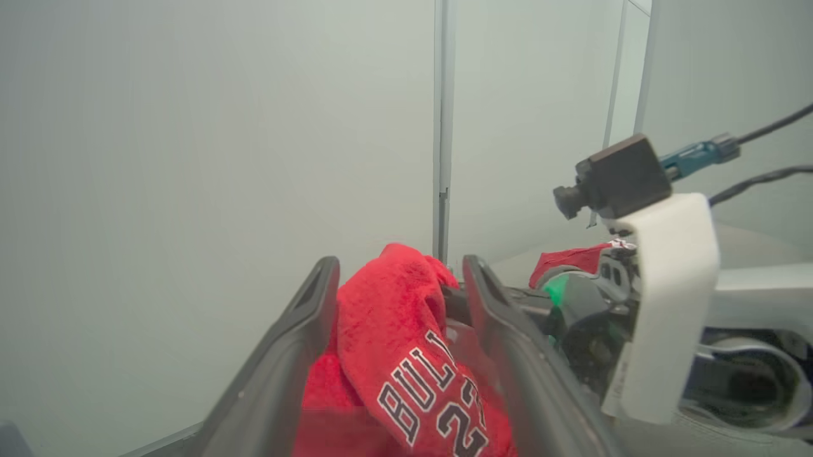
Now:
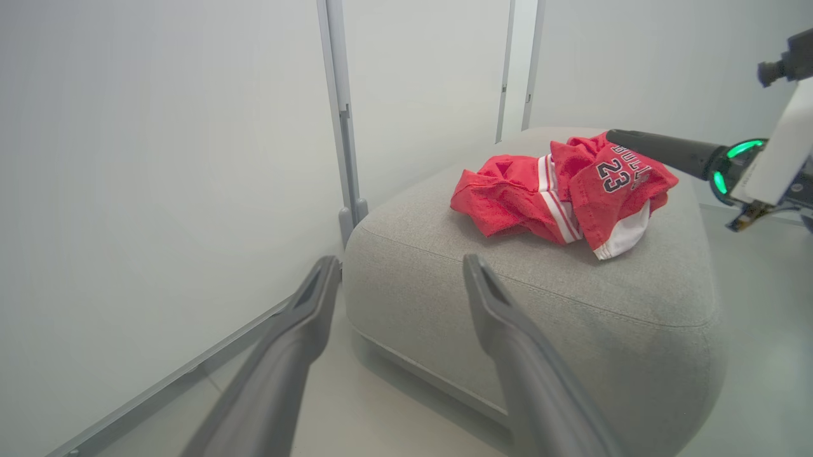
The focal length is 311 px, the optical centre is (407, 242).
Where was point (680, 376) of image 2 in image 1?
out of view
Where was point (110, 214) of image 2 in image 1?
[280, 261]
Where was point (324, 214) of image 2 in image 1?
hidden
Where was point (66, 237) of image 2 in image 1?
[252, 272]
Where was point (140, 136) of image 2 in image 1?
[311, 211]
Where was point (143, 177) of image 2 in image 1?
[306, 238]
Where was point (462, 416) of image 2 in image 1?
out of view
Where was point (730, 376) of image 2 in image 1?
out of view
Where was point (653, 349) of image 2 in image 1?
out of view
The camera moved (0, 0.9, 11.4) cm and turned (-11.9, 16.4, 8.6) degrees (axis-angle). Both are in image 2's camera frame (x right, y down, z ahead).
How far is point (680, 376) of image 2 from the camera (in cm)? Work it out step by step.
Match in image 1: out of view, so can't triangulate
Depth ≈ 31.7 cm
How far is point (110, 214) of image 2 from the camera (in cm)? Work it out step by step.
Match in image 1: (280, 261)
Lens distortion: too large to triangulate
Depth ≈ 45.7 cm
